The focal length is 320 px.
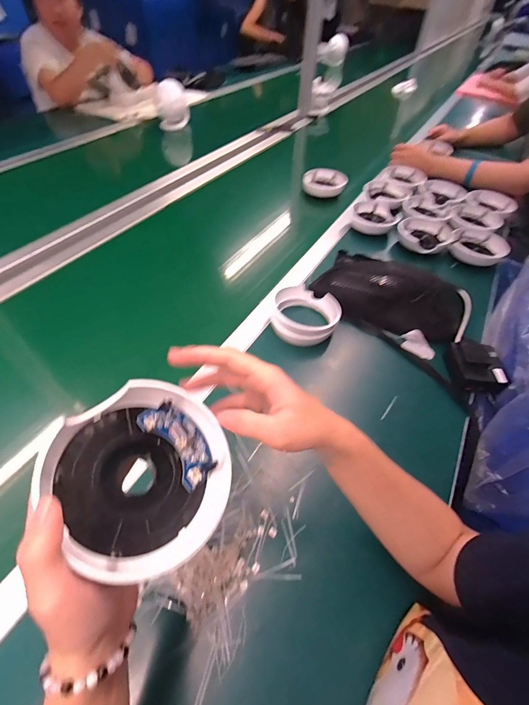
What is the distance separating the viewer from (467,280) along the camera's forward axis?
70.1cm

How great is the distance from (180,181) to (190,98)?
83.4 cm

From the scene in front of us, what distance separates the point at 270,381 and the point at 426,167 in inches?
43.39

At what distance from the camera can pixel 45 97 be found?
1445 mm

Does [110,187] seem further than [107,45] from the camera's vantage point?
Yes

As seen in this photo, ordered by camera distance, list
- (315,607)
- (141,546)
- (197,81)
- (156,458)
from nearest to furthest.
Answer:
(141,546), (156,458), (315,607), (197,81)

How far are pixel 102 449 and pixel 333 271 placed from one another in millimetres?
524

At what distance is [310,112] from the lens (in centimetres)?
143.0

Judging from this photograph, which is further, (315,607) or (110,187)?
(110,187)

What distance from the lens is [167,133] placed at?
1.29 meters

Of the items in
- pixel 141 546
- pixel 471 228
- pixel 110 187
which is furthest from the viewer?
pixel 110 187

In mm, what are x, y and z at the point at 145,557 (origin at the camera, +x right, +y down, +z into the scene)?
(-73, 127, 199)

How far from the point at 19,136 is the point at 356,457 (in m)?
2.70

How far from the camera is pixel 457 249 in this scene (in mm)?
716

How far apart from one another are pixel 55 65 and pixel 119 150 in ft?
1.24

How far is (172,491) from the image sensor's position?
0.23 metres

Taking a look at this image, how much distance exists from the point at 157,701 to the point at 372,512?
253 mm

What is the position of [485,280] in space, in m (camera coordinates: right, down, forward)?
(0.480, -0.157, 0.700)

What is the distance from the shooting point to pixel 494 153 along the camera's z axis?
1305 millimetres

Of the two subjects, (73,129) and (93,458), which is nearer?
(93,458)

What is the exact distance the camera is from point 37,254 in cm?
70.1

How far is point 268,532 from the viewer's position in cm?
37.2

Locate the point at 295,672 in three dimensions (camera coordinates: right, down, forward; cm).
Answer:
(3.2, 32.3, 32.5)
